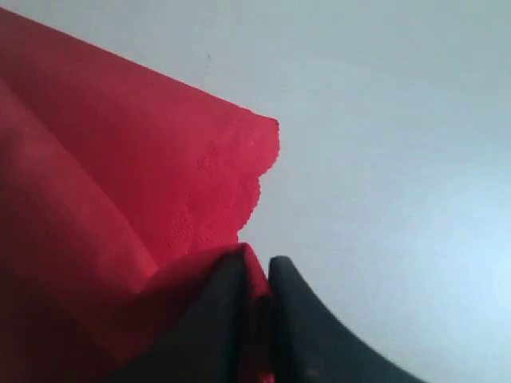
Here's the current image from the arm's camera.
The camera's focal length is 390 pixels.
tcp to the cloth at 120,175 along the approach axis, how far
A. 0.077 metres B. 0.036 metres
A
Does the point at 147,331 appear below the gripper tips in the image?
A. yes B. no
A
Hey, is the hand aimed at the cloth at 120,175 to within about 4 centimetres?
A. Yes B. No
B
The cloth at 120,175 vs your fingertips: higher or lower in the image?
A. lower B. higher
B
